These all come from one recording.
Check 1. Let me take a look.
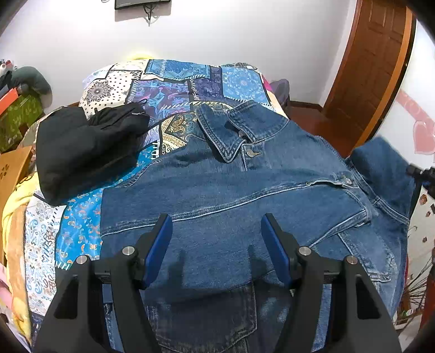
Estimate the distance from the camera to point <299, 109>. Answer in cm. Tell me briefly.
The distance from the camera to point <299, 109> is 180.2 centimeters.
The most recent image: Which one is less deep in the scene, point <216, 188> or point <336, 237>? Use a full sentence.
Between point <216, 188> and point <336, 237>, the lens is nearest to point <336, 237>.
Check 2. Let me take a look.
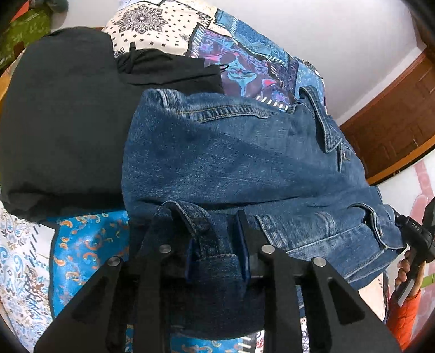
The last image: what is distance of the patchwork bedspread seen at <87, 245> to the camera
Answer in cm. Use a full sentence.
The picture puts the patchwork bedspread seen at <87, 245> at a depth of 12.8 centimeters.
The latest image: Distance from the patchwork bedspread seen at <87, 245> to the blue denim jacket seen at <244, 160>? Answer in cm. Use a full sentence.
In the real scene, the blue denim jacket seen at <244, 160> and the patchwork bedspread seen at <87, 245> are separated by 17.4 centimeters, point to point.
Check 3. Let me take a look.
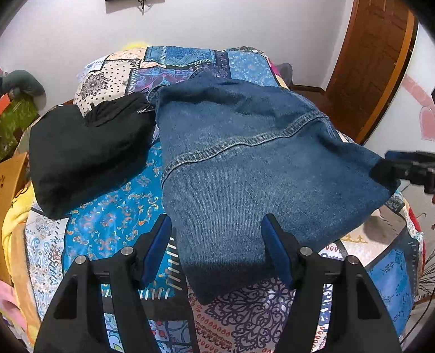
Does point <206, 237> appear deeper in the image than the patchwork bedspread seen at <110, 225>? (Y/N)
N.
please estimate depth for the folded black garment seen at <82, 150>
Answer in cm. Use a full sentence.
The z-distance from the camera to the folded black garment seen at <82, 150> is 18.7 centimeters.
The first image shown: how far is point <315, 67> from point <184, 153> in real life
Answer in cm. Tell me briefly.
distance from point <184, 153> to point <315, 67> is roughly 200.4 centimeters
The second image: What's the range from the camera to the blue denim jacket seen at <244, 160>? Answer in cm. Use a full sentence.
The blue denim jacket seen at <244, 160> is at a depth of 13.2 centimeters.
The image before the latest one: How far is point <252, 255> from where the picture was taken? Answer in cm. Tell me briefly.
The z-distance from the camera to point <252, 255> is 7.4 centimeters.
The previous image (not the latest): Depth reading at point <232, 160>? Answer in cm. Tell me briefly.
The camera sees point <232, 160> at a depth of 12.7 centimeters.
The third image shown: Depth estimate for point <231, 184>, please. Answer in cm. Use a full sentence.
As far as I can tell, point <231, 184> is 14.3 centimeters from the camera.
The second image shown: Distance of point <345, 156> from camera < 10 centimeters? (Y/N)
N.
